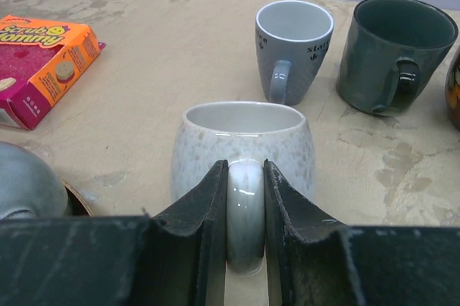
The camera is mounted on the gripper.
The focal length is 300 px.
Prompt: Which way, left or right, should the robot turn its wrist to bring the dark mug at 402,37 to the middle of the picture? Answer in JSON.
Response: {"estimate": "right"}

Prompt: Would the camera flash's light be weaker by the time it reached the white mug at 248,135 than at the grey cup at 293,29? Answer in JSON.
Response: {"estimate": "no"}

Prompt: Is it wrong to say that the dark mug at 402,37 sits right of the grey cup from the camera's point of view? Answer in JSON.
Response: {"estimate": "no"}

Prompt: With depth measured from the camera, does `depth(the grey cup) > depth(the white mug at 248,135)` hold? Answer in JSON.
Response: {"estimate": "yes"}

